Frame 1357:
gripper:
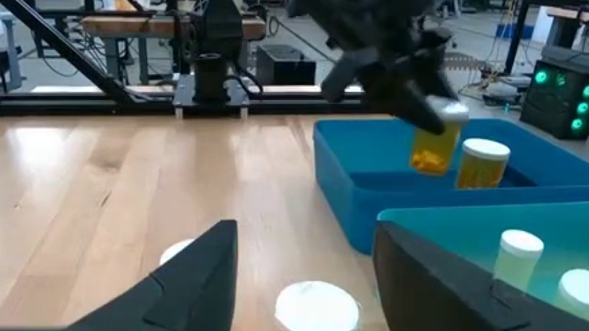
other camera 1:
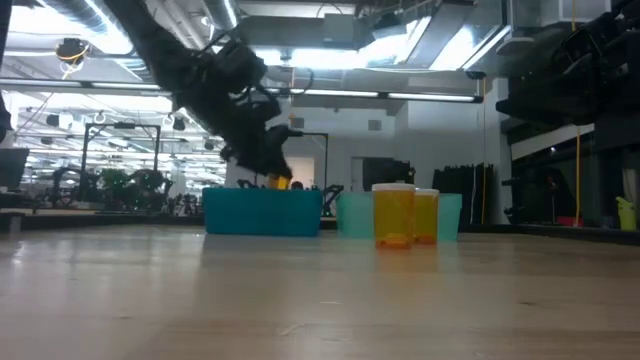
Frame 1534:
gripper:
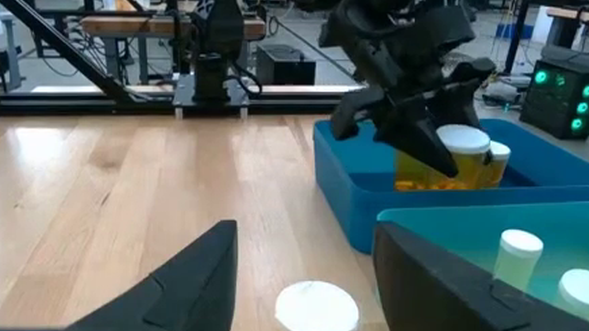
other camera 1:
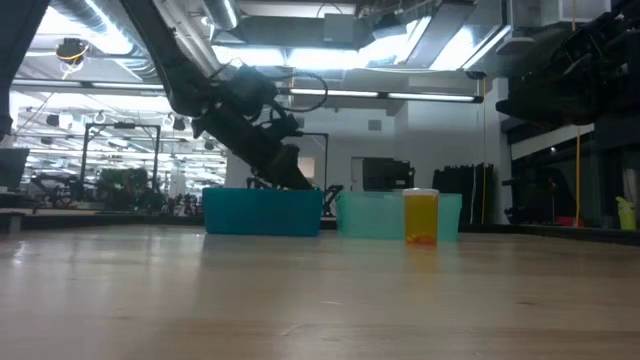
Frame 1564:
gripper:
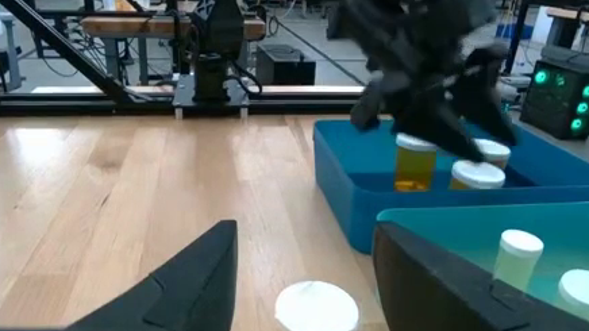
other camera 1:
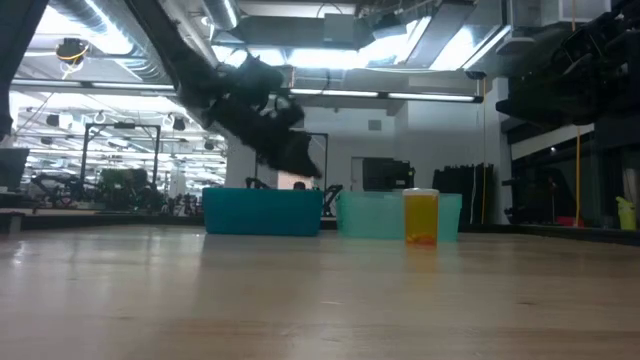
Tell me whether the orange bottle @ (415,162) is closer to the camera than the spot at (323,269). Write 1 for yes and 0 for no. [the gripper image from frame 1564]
0

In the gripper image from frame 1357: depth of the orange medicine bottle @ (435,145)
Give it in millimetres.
Approximately 434 millimeters.

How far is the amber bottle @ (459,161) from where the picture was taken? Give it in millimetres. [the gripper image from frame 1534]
Approximately 397 millimeters.

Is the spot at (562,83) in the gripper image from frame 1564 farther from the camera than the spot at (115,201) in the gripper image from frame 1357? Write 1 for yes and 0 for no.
1

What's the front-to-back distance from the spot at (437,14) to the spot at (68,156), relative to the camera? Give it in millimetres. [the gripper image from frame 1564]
Approximately 145 millimeters.

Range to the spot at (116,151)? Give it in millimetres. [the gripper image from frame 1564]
Approximately 535 millimeters.

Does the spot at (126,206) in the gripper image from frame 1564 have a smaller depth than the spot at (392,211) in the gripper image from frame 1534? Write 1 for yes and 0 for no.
0

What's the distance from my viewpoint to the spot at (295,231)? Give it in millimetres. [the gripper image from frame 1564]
Approximately 407 millimeters.

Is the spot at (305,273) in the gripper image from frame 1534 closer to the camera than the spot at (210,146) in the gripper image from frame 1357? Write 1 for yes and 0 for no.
1

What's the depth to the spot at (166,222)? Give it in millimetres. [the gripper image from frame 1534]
Approximately 407 millimeters.

